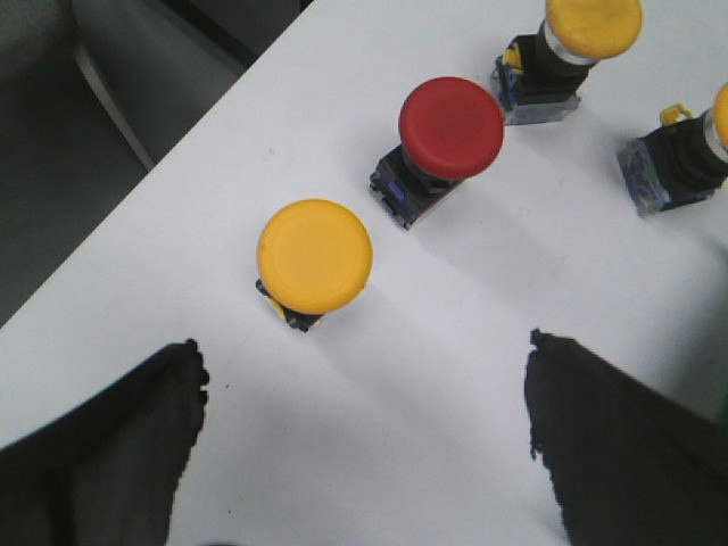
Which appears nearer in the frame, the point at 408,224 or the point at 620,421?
the point at 620,421

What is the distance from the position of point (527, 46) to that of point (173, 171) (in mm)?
170

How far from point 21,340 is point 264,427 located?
0.109 metres

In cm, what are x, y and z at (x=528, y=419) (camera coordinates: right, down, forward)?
(7.4, 7.7, 25.3)

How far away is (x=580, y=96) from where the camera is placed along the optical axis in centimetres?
29.1

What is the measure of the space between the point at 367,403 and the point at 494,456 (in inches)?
2.39

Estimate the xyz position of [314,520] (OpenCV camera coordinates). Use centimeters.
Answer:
(-2.1, 11.4, 23.5)

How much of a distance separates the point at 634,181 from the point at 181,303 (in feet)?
0.732

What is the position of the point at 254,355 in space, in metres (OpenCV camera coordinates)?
(-0.049, 0.048, 0.247)

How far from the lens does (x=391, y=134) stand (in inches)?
10.82

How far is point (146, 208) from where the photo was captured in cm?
25.5

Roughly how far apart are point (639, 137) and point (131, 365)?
26.9cm

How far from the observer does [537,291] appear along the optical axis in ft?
0.873

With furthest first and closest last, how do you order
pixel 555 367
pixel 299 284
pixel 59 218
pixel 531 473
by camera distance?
pixel 59 218
pixel 531 473
pixel 299 284
pixel 555 367

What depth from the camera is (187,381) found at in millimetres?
106

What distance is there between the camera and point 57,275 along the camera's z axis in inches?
9.63

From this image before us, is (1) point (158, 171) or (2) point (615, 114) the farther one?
(2) point (615, 114)

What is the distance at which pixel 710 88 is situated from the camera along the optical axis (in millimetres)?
300

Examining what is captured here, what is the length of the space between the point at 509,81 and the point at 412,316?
12.0 cm

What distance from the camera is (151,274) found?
249mm

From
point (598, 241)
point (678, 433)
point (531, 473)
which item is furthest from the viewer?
point (598, 241)

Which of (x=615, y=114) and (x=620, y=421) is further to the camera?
(x=615, y=114)

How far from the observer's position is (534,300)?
0.265m
